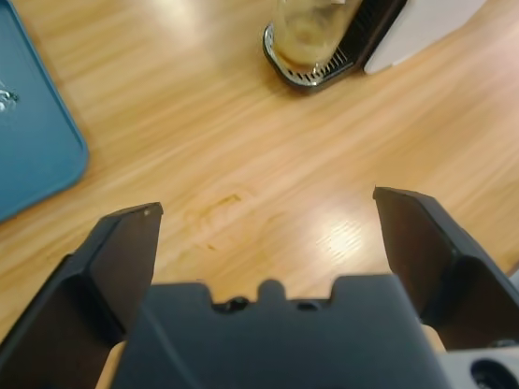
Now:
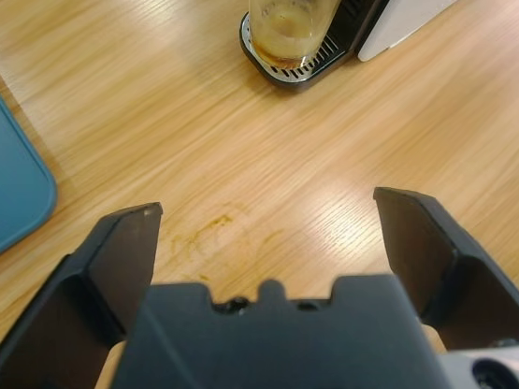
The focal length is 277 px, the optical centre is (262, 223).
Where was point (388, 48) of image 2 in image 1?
[391, 65]
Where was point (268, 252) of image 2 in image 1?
[271, 230]
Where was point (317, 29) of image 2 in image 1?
[330, 40]
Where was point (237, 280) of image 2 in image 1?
[242, 253]
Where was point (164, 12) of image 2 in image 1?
[197, 15]
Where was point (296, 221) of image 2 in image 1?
[299, 206]
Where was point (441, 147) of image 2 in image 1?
[433, 154]
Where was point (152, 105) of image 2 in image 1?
[180, 93]
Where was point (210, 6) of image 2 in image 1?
[239, 14]
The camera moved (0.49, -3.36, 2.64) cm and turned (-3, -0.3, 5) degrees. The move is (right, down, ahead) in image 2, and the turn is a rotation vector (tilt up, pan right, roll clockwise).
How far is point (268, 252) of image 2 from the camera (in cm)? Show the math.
In image 1: (271, 230)
Lens distortion: small
Without the rotation = (271, 230) rotated by (3, 0.3, -5) degrees = (272, 215)
Disparity in y = 215 - 252 = -37 px
Pixels from centre = 215 - 223 = -8 px
Depth = (focal length * move down - pixels from centre * move ahead) / disparity = (277 * (-3.36) - (-8) * 2.64) / (-37) = (-930.72 - (-21.12)) / (-37) = -909.6 / (-37) = 24.6 cm
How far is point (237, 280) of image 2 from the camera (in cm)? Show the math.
In image 1: (242, 253)
Lens distortion: small
Without the rotation = (242, 253) rotated by (3, 0.3, -5) degrees = (246, 240)
Disparity in y = 240 - 280 = -40 px
Pixels from centre = 240 - 223 = 17 px
Depth = (focal length * move down - pixels from centre * move ahead) / disparity = (277 * (-3.36) - 17 * 2.64) / (-40) = (-930.72 - 44.88) / (-40) = -975.6 / (-40) = 24.4 cm
